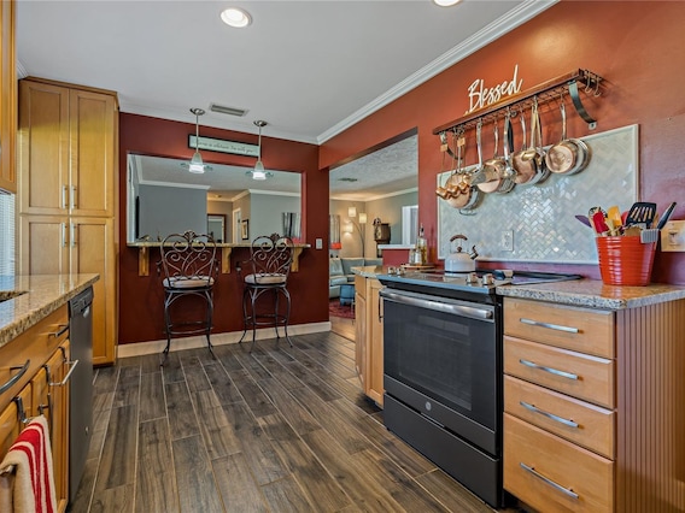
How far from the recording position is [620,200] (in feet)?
5.40

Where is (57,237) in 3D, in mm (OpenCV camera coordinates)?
(-2310, -151, 3047)

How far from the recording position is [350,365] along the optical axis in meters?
3.24

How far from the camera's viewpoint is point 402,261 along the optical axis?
313 cm

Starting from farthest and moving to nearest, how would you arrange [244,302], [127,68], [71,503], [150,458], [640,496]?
[244,302], [127,68], [150,458], [71,503], [640,496]

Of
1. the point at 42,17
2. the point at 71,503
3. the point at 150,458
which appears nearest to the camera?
the point at 71,503

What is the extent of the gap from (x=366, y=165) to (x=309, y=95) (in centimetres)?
295

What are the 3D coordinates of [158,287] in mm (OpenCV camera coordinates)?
(-1834, 307, 3738)

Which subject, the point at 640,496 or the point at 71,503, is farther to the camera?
the point at 71,503

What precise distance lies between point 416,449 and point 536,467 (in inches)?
25.6

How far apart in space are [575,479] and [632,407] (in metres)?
0.31

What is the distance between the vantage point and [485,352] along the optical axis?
1.52 m

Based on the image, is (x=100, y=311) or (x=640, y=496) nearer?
(x=640, y=496)

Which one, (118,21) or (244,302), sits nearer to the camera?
(118,21)

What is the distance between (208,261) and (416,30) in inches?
116

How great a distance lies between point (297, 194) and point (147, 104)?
559 cm

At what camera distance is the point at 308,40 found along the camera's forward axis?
2392 millimetres

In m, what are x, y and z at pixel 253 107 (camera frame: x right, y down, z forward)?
(-0.84, -1.41, 3.53)

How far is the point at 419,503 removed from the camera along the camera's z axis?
58.9 inches

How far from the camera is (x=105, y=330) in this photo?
3.19 metres

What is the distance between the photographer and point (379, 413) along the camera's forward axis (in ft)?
7.60

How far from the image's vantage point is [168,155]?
3.78m

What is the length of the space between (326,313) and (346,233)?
541 cm
